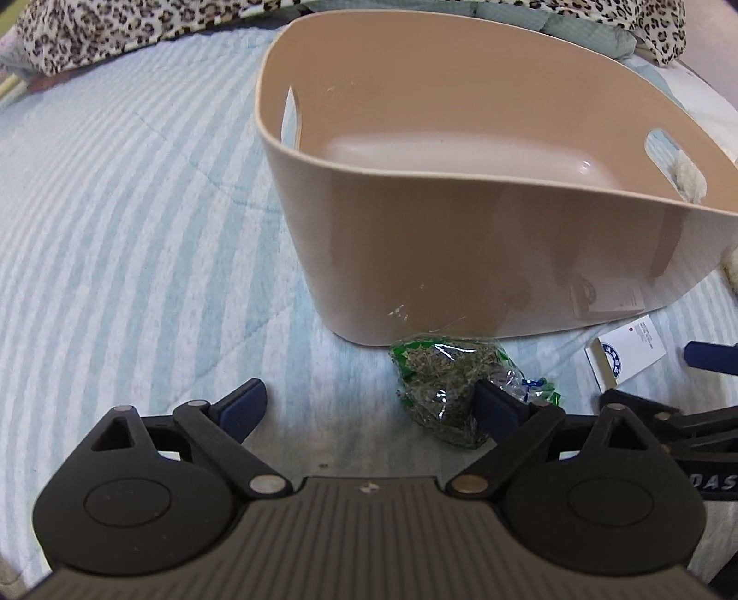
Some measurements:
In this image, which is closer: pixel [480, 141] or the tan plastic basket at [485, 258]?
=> the tan plastic basket at [485, 258]
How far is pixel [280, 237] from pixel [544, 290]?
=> 14.5 cm
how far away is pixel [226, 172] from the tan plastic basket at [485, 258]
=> 19.8 cm
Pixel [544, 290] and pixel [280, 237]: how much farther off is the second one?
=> 7.1 cm
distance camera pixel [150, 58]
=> 36.1 cm
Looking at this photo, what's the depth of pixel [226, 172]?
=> 22.1 cm
